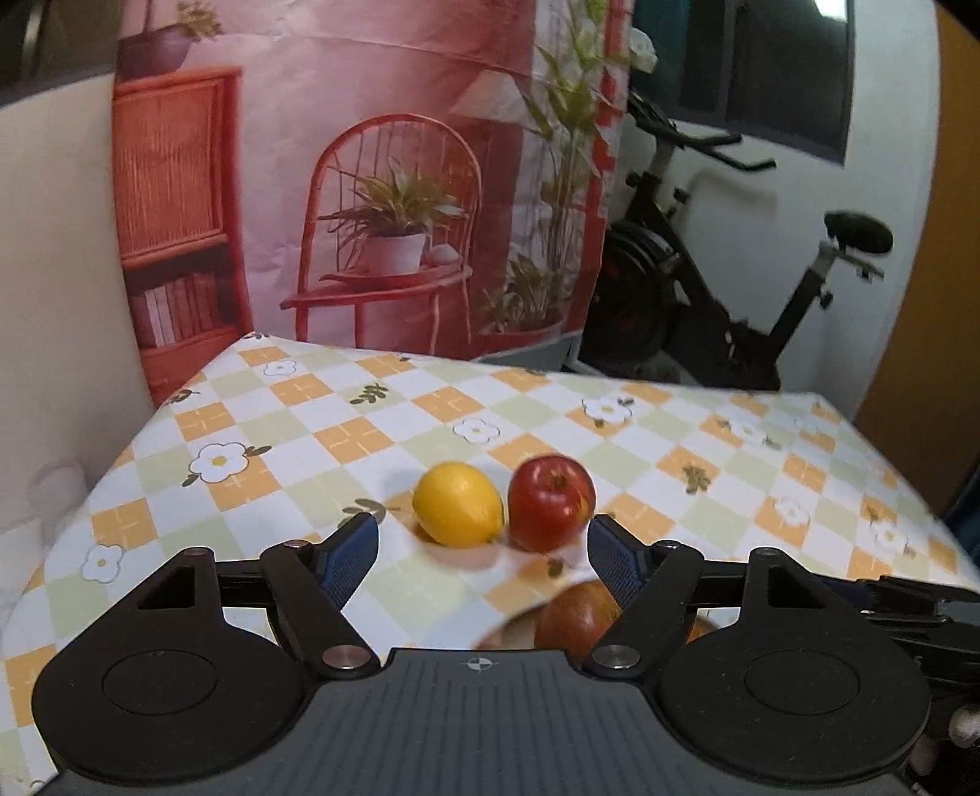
Q: How wide is the lemon, for grasping purposes?
A: 2.1 inches wide.
Q: Quick check: the red apple at (x=549, y=493) wider than 1 inch?
A: Yep.
Q: Taking depth into account, what's the distance between the red apple at (x=549, y=493) and the exercise bike at (x=637, y=316)?
A: I'd say 49.1 inches.
Q: what depth is the red apple at (x=549, y=493) at
A: The camera is 11.5 inches from the red apple at (x=549, y=493).
